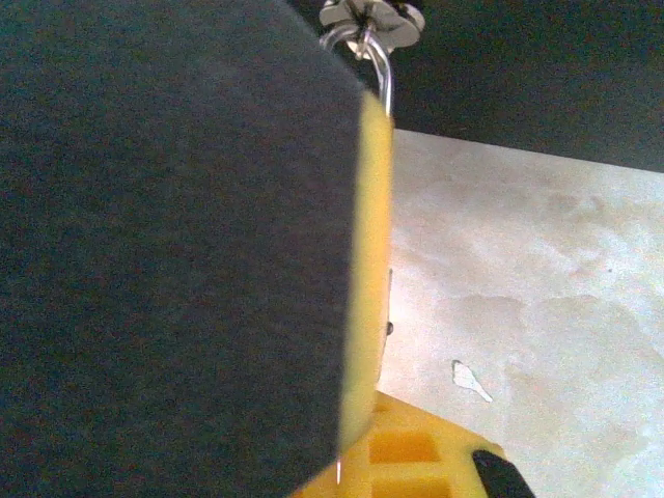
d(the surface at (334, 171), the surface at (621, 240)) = 137mm
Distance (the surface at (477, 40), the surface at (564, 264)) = 76mm
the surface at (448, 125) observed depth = 141mm
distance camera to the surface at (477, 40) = 115mm
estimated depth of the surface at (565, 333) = 132mm
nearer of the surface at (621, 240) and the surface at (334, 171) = The surface at (334, 171)
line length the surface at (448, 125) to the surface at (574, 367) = 90mm
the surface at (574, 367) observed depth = 130mm
